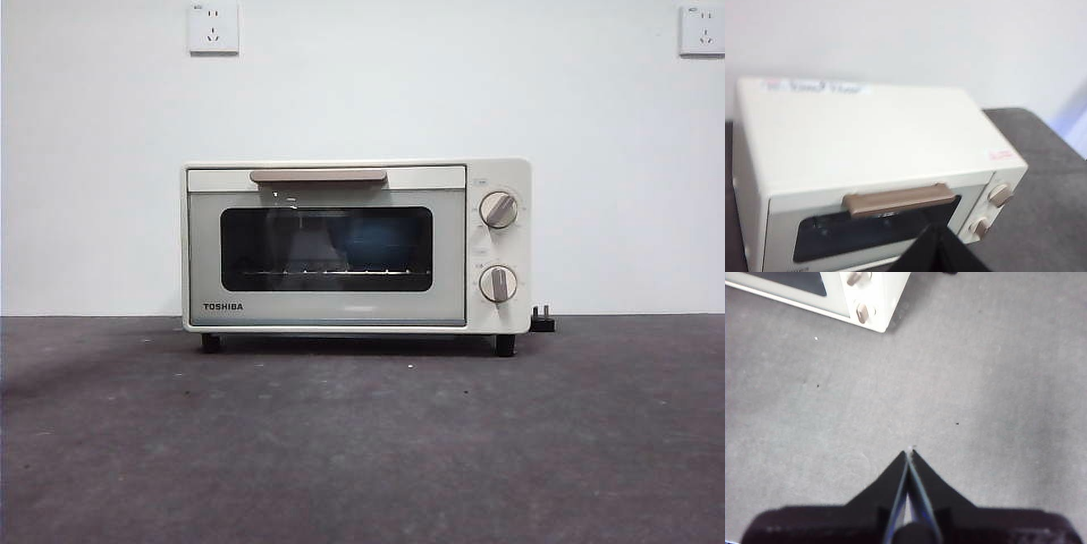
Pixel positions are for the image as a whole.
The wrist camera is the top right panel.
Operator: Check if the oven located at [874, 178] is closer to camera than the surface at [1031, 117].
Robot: yes
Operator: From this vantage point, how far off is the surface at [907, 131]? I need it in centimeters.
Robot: 51.0 cm
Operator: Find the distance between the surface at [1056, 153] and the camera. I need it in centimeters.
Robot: 98.9 cm
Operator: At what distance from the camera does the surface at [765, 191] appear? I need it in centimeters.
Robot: 36.9 cm
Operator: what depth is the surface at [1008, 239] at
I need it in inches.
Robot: 27.1 in
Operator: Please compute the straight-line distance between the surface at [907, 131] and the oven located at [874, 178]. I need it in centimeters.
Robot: 11.2 cm
